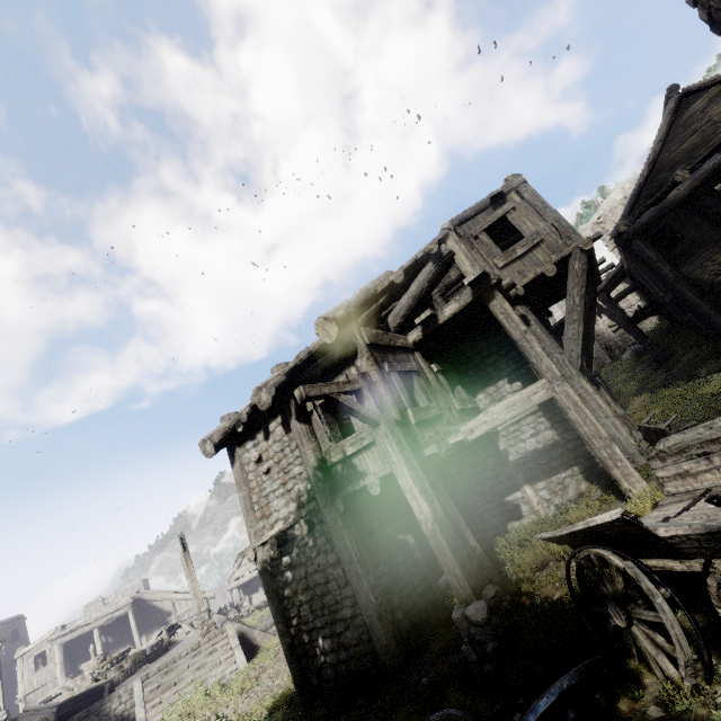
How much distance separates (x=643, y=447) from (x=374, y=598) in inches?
294

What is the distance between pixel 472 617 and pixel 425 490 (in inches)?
64.2

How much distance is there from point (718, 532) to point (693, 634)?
171 centimetres

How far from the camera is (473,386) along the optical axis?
35.5 ft

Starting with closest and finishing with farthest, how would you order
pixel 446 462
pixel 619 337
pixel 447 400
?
pixel 447 400, pixel 446 462, pixel 619 337

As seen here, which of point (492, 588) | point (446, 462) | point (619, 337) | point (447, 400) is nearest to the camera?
point (492, 588)

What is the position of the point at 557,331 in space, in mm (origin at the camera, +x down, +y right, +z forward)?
(-993, 6795, 12461)

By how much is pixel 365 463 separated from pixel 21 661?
1387 inches

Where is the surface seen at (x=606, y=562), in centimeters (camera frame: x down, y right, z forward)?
(215, 262, 383)

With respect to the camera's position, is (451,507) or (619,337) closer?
(451,507)

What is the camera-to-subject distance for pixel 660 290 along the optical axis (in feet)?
53.9

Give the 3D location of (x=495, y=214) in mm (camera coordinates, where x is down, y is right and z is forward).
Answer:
(-4300, 3968, 10625)

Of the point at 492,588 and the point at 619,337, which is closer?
the point at 492,588

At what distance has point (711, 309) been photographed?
12078mm

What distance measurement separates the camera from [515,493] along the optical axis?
10039 millimetres

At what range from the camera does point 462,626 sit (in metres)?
4.73

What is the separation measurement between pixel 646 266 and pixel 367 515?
15262mm

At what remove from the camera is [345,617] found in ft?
23.6

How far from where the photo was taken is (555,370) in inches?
302

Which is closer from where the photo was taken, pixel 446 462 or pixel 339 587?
pixel 339 587

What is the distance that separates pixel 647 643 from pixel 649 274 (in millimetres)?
18011

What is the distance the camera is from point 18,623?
107 ft

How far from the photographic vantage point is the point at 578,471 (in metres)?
9.15
